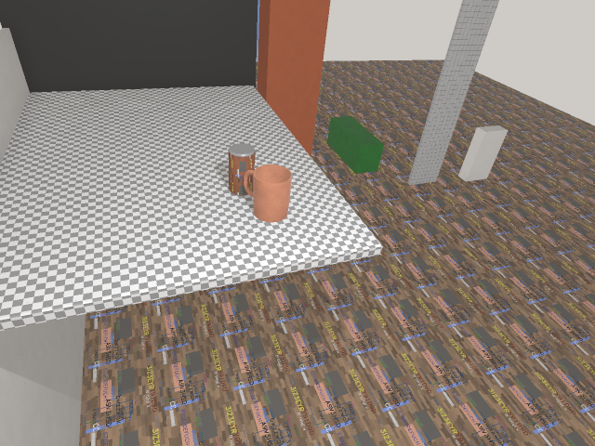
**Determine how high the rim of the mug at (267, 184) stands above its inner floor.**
105 mm.

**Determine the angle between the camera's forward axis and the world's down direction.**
53 deg.

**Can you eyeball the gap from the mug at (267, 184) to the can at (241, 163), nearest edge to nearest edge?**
9 mm.

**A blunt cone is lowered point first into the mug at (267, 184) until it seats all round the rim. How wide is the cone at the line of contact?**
85 mm.

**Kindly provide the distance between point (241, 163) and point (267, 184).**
122 mm.

